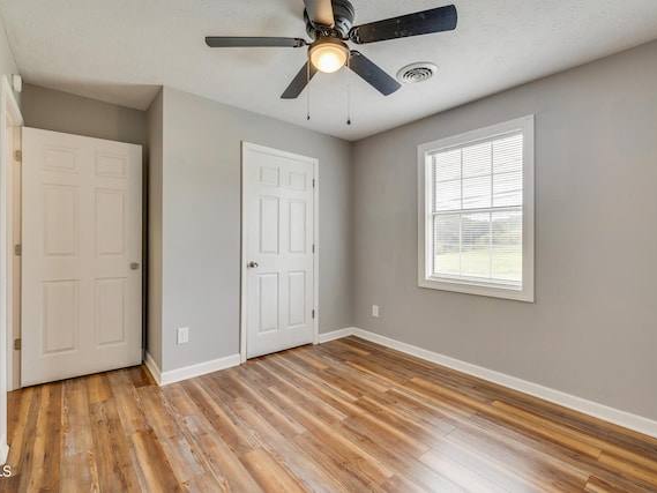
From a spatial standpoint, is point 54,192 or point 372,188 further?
point 372,188

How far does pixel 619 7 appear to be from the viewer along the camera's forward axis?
1775 millimetres

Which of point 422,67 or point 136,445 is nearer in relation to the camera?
point 136,445

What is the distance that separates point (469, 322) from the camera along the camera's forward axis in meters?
2.98

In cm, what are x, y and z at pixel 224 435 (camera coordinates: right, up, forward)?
(-65, -117, 199)

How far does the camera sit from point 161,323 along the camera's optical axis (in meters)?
2.69

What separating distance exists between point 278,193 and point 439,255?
178cm

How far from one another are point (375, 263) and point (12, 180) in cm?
342

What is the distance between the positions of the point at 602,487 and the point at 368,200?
9.92ft

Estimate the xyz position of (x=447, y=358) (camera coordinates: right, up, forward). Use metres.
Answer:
(1.13, -1.07, 3.12)

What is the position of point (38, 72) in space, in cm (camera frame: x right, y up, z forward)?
(-220, 132, 240)

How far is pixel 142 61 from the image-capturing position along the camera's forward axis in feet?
7.53

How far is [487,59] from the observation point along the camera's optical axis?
2.27m

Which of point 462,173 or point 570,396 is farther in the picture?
point 462,173

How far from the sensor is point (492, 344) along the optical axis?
2.82 metres

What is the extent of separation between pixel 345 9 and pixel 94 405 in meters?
3.02

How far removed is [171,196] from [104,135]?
3.31 feet

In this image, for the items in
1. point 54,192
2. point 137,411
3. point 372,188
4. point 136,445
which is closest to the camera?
point 136,445

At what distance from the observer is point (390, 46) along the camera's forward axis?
2138mm

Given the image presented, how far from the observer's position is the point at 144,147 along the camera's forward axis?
314cm

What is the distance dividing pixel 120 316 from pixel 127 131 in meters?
1.77

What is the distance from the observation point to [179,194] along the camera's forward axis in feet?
8.98

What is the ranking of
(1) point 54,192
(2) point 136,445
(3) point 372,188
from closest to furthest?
(2) point 136,445 < (1) point 54,192 < (3) point 372,188
